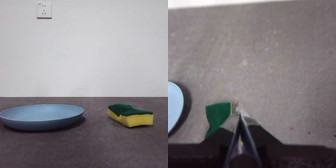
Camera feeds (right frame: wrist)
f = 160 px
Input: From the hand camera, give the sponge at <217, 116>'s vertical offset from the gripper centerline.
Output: Down 14.8cm.
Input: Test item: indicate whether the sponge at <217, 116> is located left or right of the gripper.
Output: Left.
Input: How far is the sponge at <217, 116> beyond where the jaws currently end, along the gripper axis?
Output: 22.1cm.
